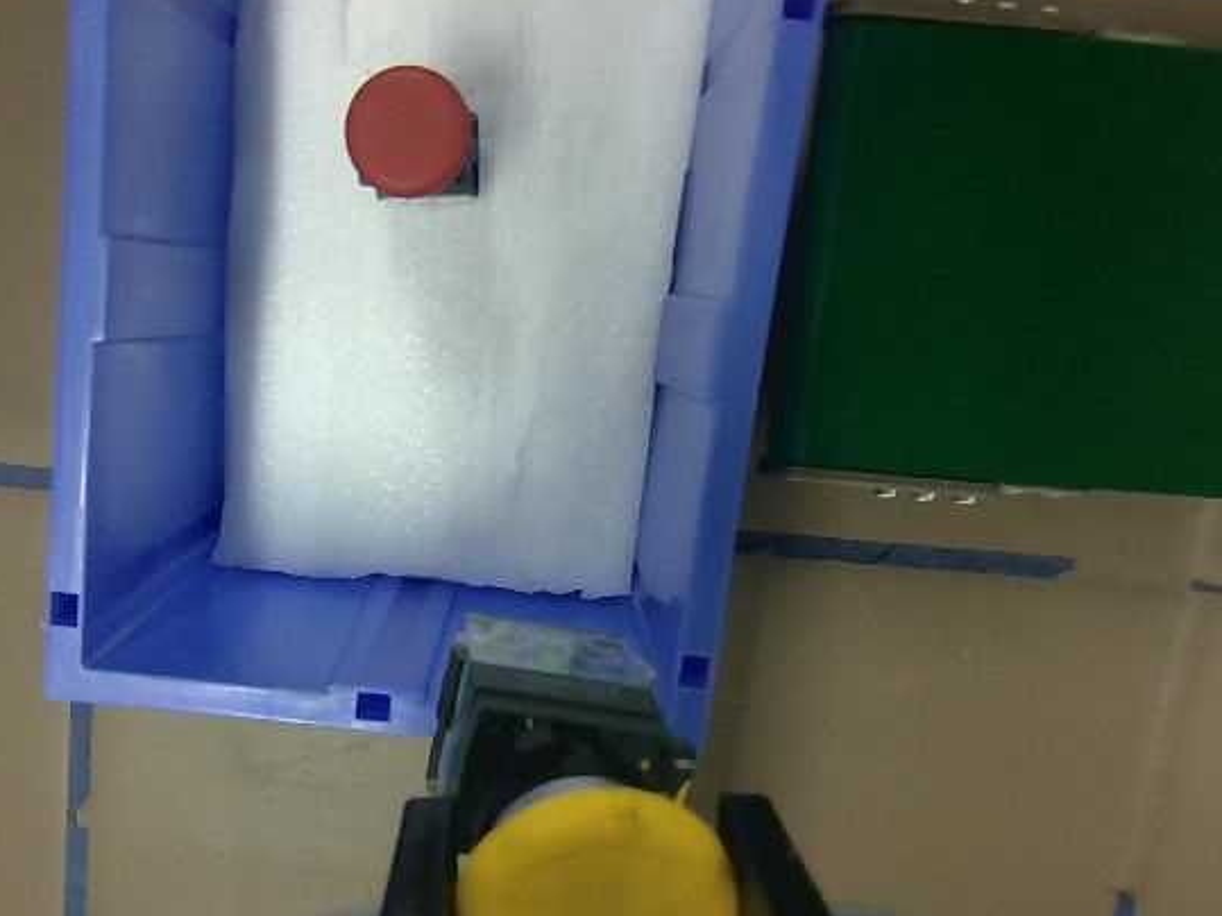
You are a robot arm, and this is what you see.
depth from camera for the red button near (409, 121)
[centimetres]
Approximately 32 cm.

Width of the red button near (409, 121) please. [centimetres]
Approximately 4 cm.

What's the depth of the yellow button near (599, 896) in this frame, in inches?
Approximately 5 in.

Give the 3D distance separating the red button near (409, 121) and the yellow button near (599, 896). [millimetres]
Approximately 249 mm.

